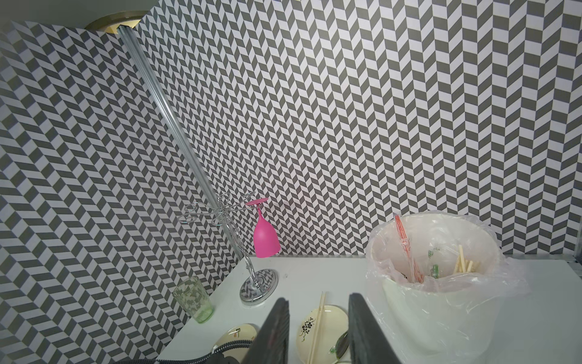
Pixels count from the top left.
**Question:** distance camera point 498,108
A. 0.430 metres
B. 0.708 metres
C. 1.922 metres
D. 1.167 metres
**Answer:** A.

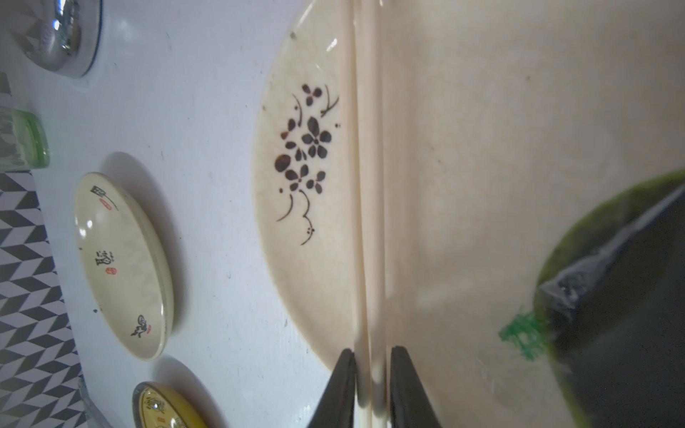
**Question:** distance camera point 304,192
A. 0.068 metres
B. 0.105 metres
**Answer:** B.

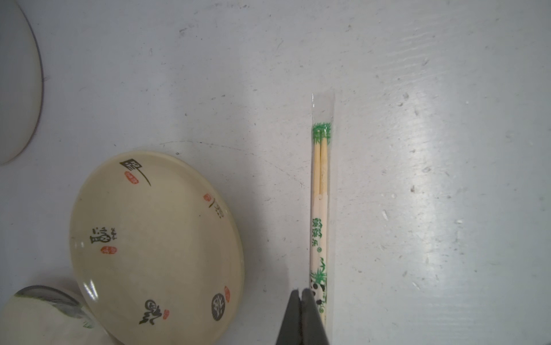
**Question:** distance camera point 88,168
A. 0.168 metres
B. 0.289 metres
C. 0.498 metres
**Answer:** A.

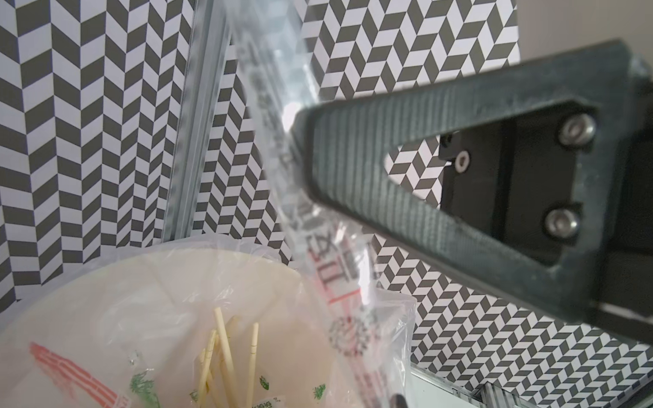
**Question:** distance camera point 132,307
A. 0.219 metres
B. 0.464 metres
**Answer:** A.

